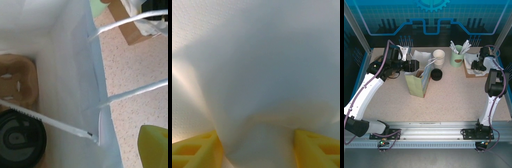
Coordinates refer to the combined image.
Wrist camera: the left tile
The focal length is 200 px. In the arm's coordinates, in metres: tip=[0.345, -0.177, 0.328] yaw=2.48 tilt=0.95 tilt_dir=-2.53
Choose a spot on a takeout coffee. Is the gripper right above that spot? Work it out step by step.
Takeout coffee: at (19, 147)
Spot straight below the gripper: (11, 143)
Offset right in the image ≈ 0.012 m
Offset up in the image ≈ -0.004 m
Image right, in the arm's axes = (cos(yaw), sin(yaw)) = (cos(2.48), sin(2.48)) = (-0.789, 0.614)
Image up, in the arm's axes = (-sin(yaw), cos(yaw)) = (-0.614, -0.789)
Move = offset right × image right + offset up × image up = 0.012 × (-0.789, 0.614) + (-0.004) × (-0.614, -0.789) = (-0.007, 0.011) m
New position = tip + move = (0.345, -0.177) + (-0.007, 0.011) = (0.338, -0.166) m
Distance to move = √((-0.007)² + 0.011²) = 0.013 m
Lined up (within 0.02 m)? 0.013 < 0.02, so yes
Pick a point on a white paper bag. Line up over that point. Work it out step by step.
White paper bag: at (29, 5)
Spot straight below the gripper: (11, 143)
Offset right in the image ≈ -0.009 m, ignoring height (the point only appears right of the landing spot because of the viewpoint)
Offset up in the image ≈ 0.145 m
Image right, in the arm's axes = (cos(yaw), sin(yaw)) = (cos(2.48), sin(2.48)) = (-0.789, 0.614)
Image up, in the arm's axes = (-sin(yaw), cos(yaw)) = (-0.614, -0.789)
Move = offset right × image right + offset up × image up = -0.009 × (-0.789, 0.614) + 0.145 × (-0.614, -0.789) = (-0.082, -0.120) m
New position = tip + move = (0.345, -0.177) + (-0.082, -0.120) = (0.263, -0.297) m
Distance to move = √((-0.082)² + (-0.120)²) = 0.145 m
Lined up before moving (within 0.02 m)? 0.145 ≥ 0.02, so no
